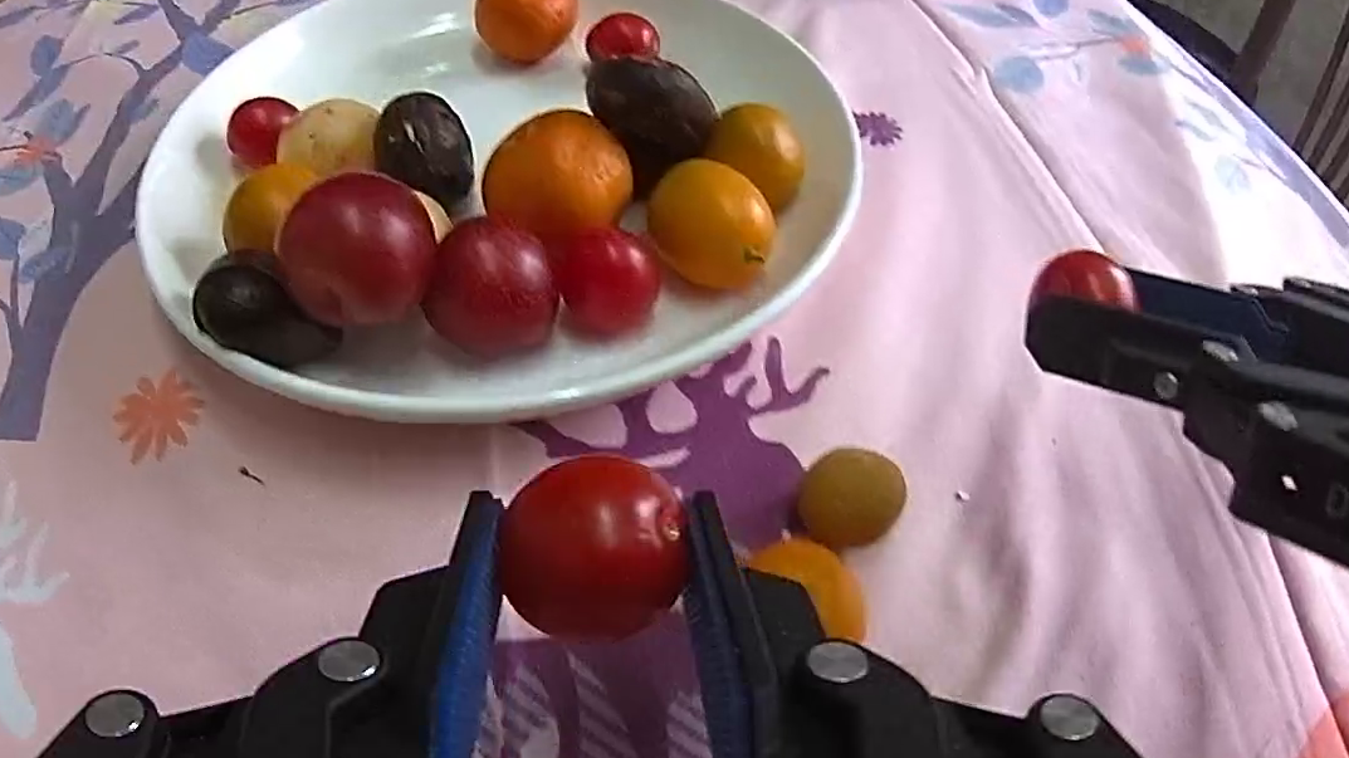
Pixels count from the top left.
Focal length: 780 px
1. Ignore everything else; how wide is the small red tomato at [610, 273] (cm)? Answer in JSON.
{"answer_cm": 2.9}
2. What is the depth value of the small red tomato at [610, 273] (cm)? Answer in JSON.
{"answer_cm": 21.1}
3. distance camera the white plate at [400, 34]
I need it in cm. Answer in JSON.
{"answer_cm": 33.1}
